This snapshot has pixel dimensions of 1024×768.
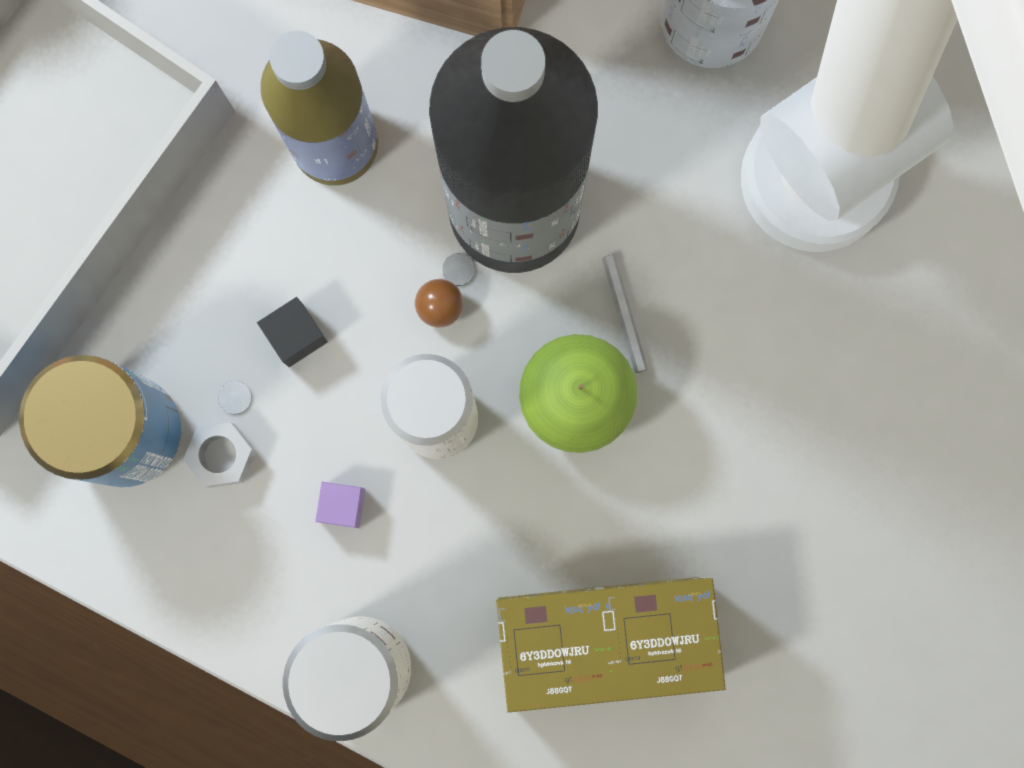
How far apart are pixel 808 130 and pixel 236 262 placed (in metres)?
0.390

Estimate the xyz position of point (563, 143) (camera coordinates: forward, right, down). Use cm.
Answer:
(78.4, 2.6, -12.2)

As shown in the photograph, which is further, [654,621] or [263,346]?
[263,346]

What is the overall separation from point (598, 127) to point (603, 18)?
0.076 metres

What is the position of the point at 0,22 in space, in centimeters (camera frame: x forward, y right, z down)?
(104.1, -34.4, -24.3)

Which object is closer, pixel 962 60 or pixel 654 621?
pixel 654 621

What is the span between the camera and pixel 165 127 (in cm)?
103.9

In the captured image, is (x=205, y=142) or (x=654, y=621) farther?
(x=205, y=142)

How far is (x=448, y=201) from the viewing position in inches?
36.56

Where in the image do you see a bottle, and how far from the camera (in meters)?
(513,145), 0.771 meters

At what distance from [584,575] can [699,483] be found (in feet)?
0.317

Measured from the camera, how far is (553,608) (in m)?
0.935

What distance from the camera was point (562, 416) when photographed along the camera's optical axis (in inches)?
37.60

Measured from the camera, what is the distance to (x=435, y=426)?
2.904ft

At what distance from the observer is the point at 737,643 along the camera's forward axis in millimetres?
1004

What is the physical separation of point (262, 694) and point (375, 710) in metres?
0.148

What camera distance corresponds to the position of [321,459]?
1.018 m

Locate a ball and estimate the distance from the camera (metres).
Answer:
[439, 303], 0.996 metres

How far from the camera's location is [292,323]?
3.269 ft
